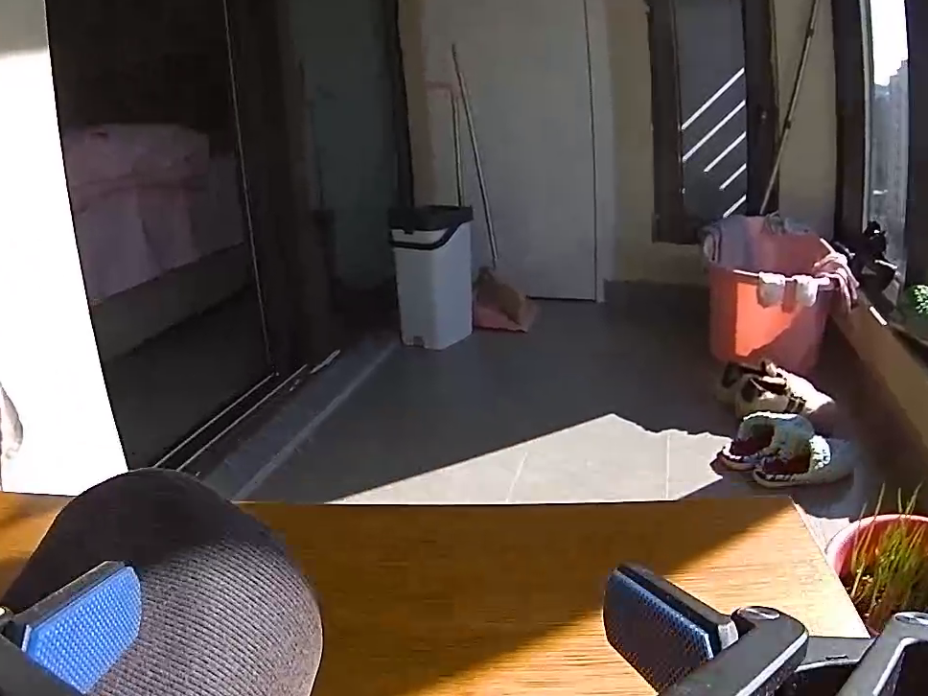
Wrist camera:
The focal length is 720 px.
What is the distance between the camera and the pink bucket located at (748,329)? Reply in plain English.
I'd say 5.5 ft.
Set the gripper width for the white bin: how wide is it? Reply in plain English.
0.8 ft or so.
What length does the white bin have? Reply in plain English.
close to 1.4 ft
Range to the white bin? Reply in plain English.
I'd estimate 6.6 ft.
